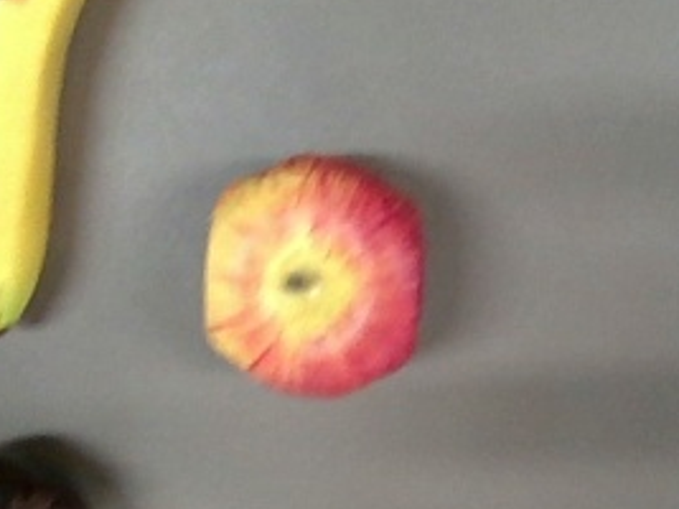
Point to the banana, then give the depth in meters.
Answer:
[49,24], 0.304 meters

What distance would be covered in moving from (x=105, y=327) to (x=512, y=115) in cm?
15.5

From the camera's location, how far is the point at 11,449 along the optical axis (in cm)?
35.8

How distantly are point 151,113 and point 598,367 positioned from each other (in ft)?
0.566

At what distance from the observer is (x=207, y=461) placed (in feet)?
1.154

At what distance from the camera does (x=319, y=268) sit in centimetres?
27.5

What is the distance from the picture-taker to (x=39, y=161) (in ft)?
1.038

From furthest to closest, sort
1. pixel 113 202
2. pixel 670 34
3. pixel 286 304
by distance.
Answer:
pixel 113 202
pixel 670 34
pixel 286 304

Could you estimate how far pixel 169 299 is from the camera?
345 millimetres

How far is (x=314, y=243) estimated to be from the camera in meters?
0.274

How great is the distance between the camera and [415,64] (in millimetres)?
326

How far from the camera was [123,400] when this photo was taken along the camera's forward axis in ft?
1.153

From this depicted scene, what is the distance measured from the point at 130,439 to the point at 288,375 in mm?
98

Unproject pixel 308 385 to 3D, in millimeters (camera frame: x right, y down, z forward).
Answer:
(-8, 38, 282)

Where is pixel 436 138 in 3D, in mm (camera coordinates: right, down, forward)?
(32, -38, 328)

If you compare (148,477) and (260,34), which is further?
(148,477)

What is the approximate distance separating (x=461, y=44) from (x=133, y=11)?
106mm

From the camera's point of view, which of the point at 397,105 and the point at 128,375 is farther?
the point at 128,375
